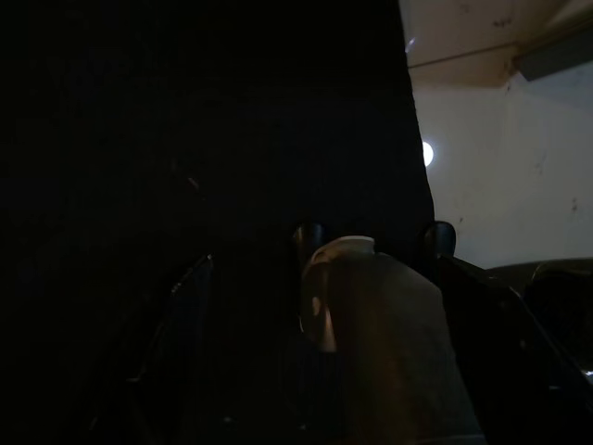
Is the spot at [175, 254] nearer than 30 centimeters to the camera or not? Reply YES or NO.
NO
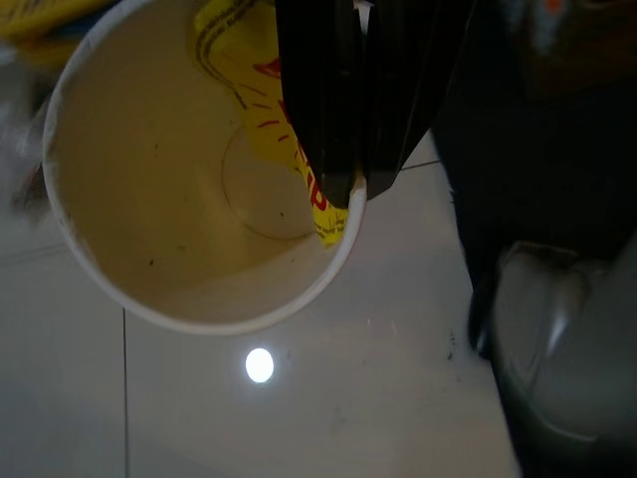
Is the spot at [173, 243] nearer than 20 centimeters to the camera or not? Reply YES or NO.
YES
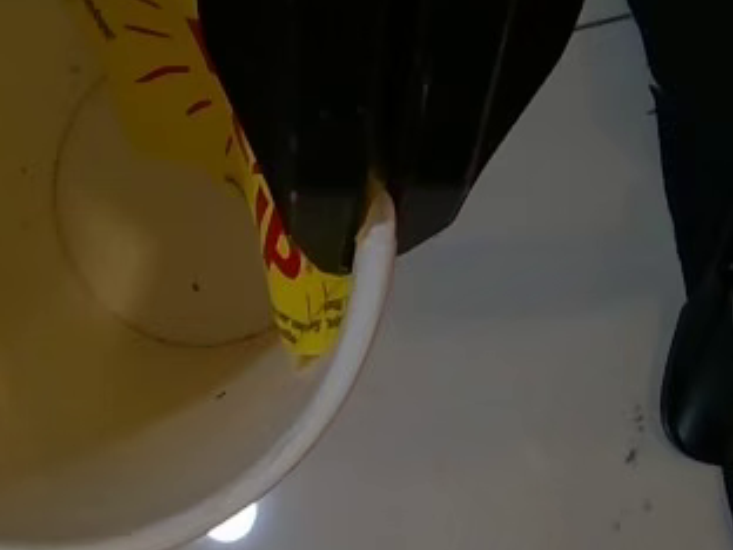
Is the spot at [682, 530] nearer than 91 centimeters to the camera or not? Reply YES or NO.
YES
